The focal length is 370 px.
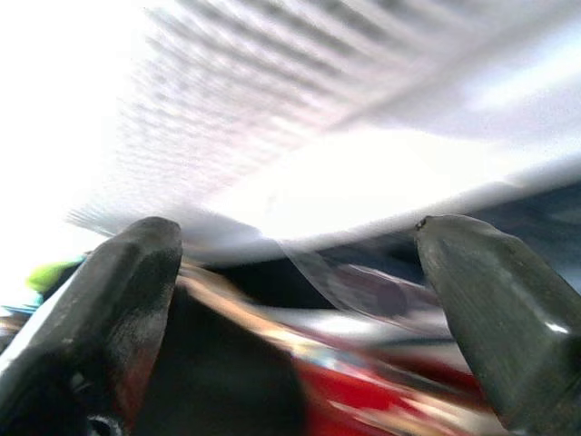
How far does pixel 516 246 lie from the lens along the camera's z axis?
0.07 meters

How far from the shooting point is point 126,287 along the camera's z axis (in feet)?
0.21

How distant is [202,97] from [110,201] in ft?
0.44

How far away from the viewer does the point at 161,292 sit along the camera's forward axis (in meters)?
0.08

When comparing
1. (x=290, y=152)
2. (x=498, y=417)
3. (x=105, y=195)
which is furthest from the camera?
(x=105, y=195)

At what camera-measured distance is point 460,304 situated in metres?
0.08

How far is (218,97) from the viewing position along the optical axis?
111mm

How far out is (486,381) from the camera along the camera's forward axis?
0.07 m

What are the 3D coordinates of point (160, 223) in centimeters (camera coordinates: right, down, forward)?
(-3.1, 0.2, 8.6)

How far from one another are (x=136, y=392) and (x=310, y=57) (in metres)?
0.08

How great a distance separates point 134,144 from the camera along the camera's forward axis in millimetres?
147

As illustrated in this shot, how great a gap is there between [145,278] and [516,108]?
0.356 feet

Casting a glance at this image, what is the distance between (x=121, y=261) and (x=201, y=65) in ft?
0.19

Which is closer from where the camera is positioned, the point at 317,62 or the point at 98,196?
the point at 317,62

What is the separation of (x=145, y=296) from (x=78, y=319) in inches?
0.54

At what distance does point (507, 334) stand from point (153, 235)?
0.07 m

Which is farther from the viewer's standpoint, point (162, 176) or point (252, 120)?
point (162, 176)

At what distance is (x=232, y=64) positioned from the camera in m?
0.10

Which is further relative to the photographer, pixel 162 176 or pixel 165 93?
pixel 162 176

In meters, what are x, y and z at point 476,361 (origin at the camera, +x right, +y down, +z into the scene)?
(0.038, 0.031, 0.077)

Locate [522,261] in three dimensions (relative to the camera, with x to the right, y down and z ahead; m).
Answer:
(0.042, 0.008, 0.067)

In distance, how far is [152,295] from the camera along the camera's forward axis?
73 millimetres

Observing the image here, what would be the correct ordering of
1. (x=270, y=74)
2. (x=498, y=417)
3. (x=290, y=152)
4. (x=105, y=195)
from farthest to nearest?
(x=105, y=195), (x=290, y=152), (x=270, y=74), (x=498, y=417)
